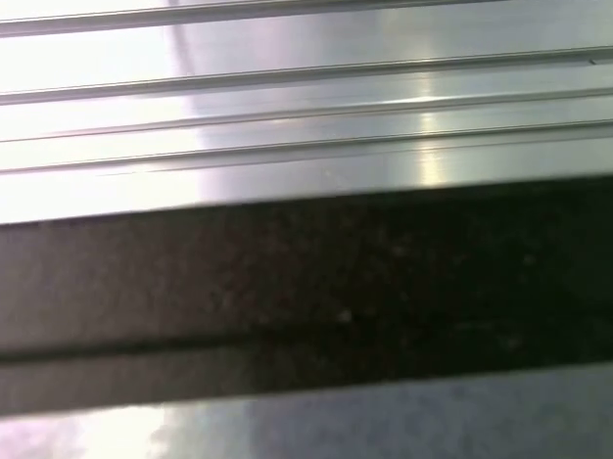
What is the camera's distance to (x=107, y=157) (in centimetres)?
19.7

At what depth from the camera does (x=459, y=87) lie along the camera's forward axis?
20.2 cm

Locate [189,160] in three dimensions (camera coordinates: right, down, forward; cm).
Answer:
(-6.0, -3.5, 19.9)

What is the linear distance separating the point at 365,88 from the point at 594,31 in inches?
4.96

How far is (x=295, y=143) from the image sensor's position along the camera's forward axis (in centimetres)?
19.9

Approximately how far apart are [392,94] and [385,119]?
1.4 centimetres

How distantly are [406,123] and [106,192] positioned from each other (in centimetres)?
15.9

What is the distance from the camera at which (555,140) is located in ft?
0.66

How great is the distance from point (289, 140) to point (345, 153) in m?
0.03

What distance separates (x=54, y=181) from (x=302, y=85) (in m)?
0.14

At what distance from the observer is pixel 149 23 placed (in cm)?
20.4

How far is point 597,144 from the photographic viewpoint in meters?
0.20

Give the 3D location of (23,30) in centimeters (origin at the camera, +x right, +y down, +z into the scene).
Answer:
(-15.0, -10.5, 20.3)

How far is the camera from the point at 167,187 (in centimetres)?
19.8

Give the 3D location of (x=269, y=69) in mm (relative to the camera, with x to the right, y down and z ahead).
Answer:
(-19, -83, 202)

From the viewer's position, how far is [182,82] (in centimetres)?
20.1

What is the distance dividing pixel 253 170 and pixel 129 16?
0.11 metres

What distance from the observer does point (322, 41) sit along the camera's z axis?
0.667 ft
